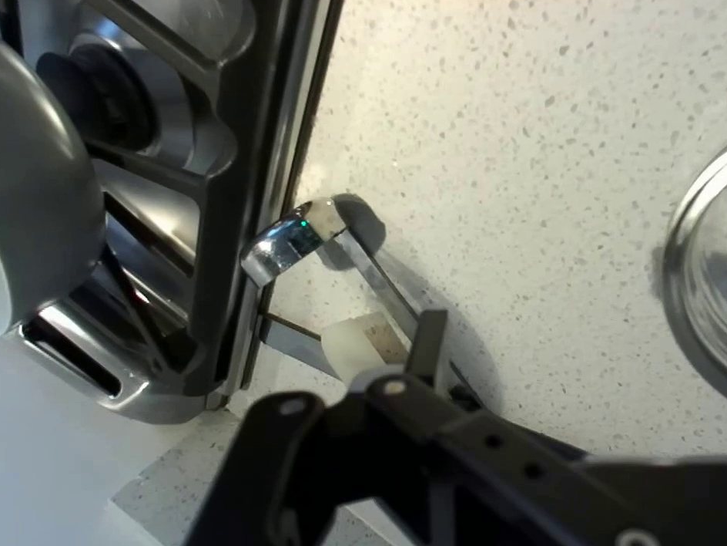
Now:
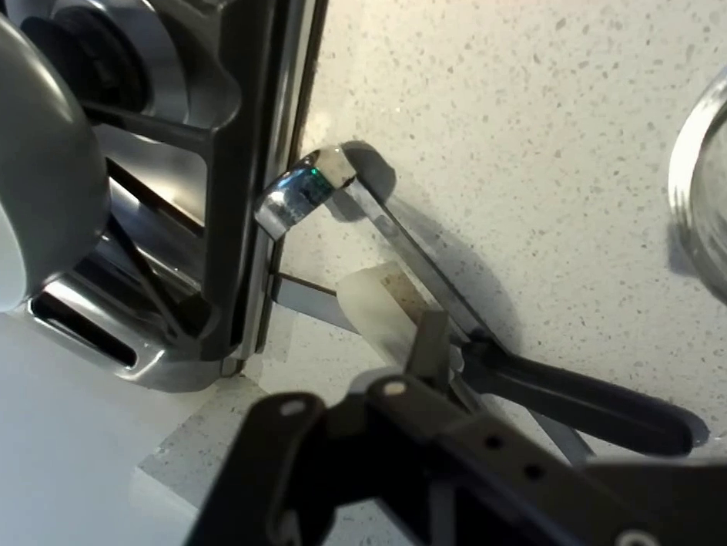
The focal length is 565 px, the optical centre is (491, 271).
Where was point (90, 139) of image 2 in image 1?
[89, 177]
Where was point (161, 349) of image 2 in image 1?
[145, 381]
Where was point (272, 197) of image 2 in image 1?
[260, 246]
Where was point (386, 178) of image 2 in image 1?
[377, 232]
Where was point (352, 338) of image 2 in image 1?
[335, 384]
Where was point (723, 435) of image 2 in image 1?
hidden
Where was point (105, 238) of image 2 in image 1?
[100, 269]
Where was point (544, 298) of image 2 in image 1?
[525, 362]
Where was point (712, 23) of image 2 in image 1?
[696, 113]
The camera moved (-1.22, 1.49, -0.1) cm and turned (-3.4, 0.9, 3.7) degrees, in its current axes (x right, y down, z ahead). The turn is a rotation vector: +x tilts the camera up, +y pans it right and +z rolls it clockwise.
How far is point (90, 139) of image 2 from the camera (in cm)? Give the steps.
Match in image 1: (89, 177)
Lens distortion: small
Corrected for the turn = (89, 177) rotated by (3.4, -0.9, -3.7) degrees = (65, 168)
Shift in y = 168 - 139 = 29 px
Pixels from centre = 168 - 271 = -103 px
Depth = (focal length * move down - pixels from centre * move ahead) / shift = (565 * 1.49 - (-103) * (-0.1)) / 29 = (841.85 - 10.3) / 29 = 831.55 / 29 = 28.7 cm
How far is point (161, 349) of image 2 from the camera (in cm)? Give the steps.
Match in image 1: (145, 381)
Lens distortion: small
Corrected for the turn = (145, 381) rotated by (3.4, -0.9, -3.7) degrees = (143, 370)
Shift in y = 370 - 349 = 21 px
Pixels from centre = 370 - 271 = 99 px
Depth = (focal length * move down - pixels from centre * move ahead) / shift = (565 * 1.49 - 99 * (-0.1)) / 21 = (841.85 - (-9.9)) / 21 = 851.75 / 21 = 40.6 cm
